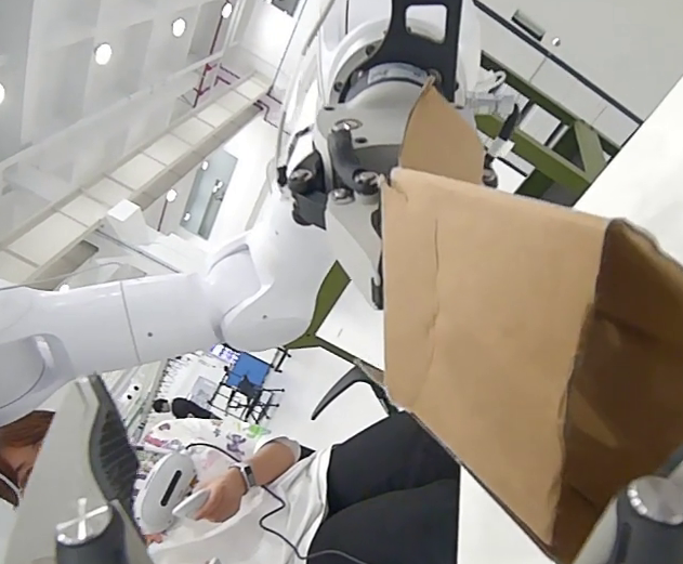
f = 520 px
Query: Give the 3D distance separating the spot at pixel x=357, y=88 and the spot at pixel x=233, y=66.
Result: 7.31 metres
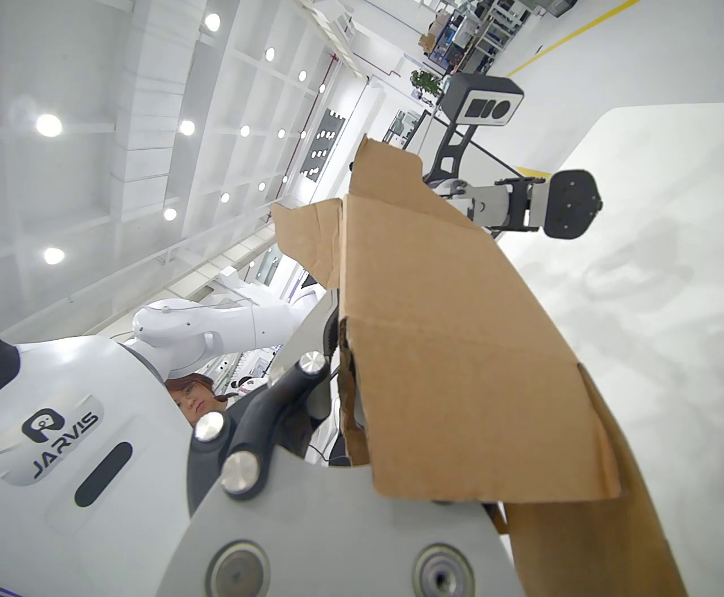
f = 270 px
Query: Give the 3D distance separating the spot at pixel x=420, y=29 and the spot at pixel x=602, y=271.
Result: 4.96 metres
